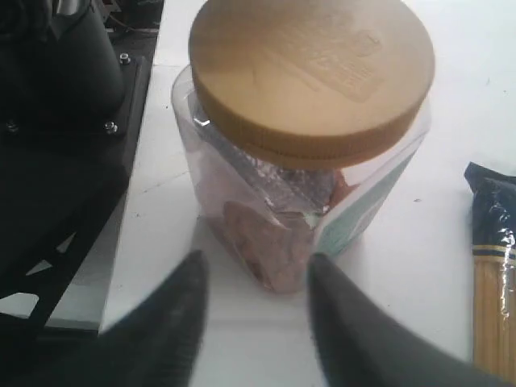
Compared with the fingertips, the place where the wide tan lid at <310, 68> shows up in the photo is higher.
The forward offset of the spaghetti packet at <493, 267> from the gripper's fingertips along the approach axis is 0.11 metres.
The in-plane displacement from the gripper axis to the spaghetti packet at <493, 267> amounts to 0.15 metres to the right and 0.07 metres down.
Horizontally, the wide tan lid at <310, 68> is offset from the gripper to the right.
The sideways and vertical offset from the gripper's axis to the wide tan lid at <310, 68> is 0.02 metres to the right and 0.06 metres up.
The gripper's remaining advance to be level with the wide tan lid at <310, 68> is 0.05 metres.
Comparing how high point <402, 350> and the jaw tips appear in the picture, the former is lower.
